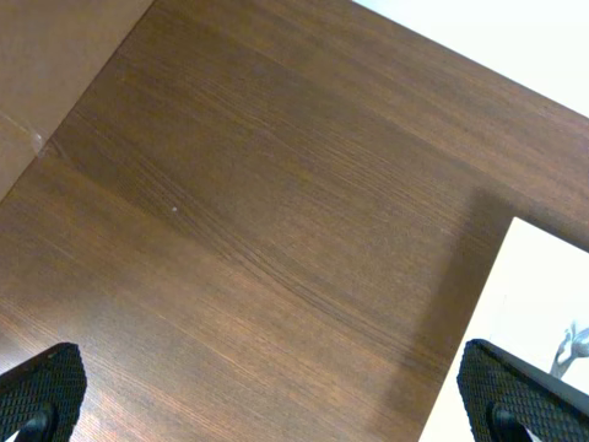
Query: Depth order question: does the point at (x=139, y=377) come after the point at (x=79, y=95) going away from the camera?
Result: no
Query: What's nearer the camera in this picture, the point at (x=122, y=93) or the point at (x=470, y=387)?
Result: the point at (x=470, y=387)
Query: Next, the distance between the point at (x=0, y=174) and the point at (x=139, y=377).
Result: about 308 millimeters
